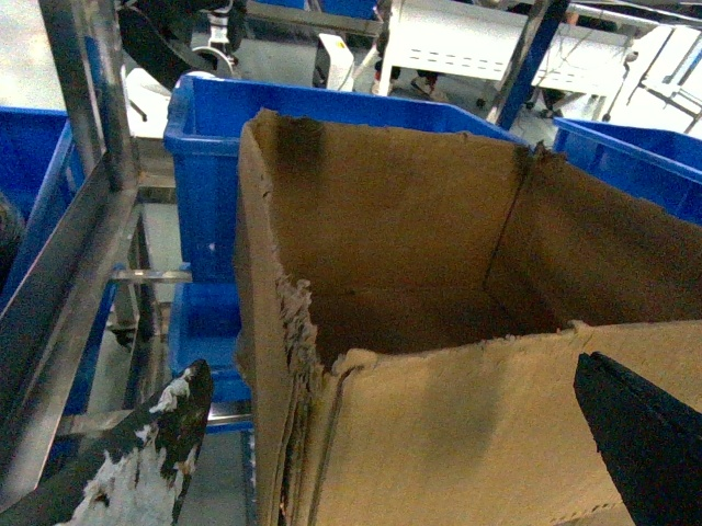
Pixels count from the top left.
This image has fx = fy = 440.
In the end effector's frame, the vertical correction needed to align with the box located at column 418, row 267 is 20 centimeters down.
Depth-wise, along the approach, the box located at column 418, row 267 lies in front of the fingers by 39 centimeters.
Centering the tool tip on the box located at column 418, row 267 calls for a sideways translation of 6 centimeters to the right.
